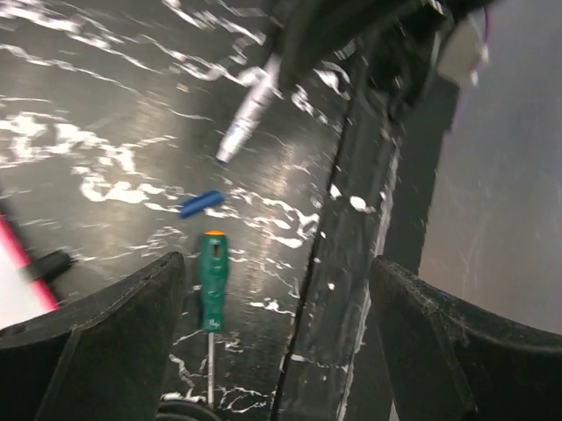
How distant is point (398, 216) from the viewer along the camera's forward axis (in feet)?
1.347

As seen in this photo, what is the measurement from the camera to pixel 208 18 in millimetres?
373

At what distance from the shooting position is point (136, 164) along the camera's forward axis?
34.1 cm

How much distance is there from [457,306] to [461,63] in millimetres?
452

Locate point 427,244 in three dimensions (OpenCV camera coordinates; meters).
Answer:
(0.161, 0.037, 0.417)

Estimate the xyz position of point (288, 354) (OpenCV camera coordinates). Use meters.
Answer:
(0.007, 0.139, 0.363)

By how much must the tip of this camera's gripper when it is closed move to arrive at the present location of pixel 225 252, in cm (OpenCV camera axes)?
(-4.7, 1.8, 18.7)

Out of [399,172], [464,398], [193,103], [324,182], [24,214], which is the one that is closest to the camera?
[464,398]

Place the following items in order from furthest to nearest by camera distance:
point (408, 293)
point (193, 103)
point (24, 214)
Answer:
1. point (193, 103)
2. point (24, 214)
3. point (408, 293)

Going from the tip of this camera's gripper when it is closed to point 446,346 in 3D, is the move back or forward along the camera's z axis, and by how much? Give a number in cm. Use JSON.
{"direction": "back", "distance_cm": 7.1}

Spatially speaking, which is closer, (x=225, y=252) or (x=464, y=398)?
(x=464, y=398)

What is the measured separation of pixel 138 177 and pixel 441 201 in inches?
12.69

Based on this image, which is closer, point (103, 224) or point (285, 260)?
point (103, 224)

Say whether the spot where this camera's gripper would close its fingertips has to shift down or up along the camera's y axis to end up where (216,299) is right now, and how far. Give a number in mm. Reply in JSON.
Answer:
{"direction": "down", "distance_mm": 58}

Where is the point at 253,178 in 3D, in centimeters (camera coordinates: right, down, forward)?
(-2.7, -3.1, 37.0)

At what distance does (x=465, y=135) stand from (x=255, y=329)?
32.8 cm

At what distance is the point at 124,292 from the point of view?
9.8 centimetres

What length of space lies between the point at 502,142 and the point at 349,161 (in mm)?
211

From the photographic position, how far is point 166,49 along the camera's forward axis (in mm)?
359

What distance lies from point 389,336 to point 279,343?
0.258m

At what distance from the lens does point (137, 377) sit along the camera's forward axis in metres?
0.099

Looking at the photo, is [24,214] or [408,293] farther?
[24,214]

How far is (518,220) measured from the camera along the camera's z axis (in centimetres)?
45.8

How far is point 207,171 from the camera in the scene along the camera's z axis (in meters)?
0.358

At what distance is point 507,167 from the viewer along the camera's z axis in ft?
1.516

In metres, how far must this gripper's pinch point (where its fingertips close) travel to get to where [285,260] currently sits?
0.223

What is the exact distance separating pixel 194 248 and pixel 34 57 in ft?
0.707
